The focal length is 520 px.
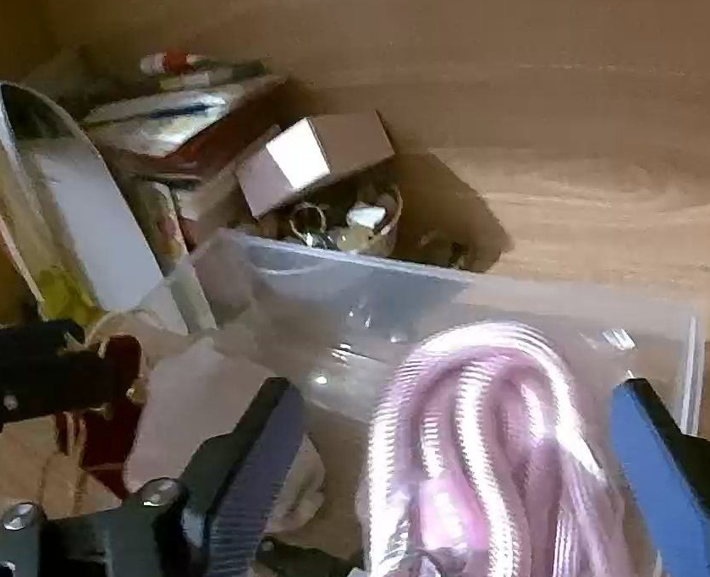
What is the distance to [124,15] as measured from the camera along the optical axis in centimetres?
36.8

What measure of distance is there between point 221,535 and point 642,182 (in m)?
0.287

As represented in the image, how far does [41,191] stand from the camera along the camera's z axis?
1.172 ft

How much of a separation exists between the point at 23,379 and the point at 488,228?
0.289m

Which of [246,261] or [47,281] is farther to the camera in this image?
[47,281]

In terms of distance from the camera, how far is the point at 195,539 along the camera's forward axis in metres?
0.075

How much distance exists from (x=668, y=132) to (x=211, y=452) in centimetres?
27.3

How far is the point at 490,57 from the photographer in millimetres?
268

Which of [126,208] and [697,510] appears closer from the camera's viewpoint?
[697,510]

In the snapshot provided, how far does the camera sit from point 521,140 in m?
0.290

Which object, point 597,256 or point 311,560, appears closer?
point 311,560

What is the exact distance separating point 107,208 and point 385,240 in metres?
0.182

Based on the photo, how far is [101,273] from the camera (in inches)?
15.08

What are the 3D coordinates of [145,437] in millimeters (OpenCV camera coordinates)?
(-89, 61, 199)

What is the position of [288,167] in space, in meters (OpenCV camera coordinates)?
(-0.039, -0.068, 0.293)

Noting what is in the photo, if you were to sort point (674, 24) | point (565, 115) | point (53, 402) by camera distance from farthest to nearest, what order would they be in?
1. point (565, 115)
2. point (674, 24)
3. point (53, 402)

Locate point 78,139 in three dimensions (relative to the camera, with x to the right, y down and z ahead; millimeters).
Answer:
(-169, -83, 272)

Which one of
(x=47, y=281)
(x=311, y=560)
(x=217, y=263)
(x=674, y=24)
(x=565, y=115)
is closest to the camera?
(x=311, y=560)

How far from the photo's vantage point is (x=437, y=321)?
0.252 meters

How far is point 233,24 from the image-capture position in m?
0.331

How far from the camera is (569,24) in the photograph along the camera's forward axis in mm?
233

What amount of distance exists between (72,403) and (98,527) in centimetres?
9.9
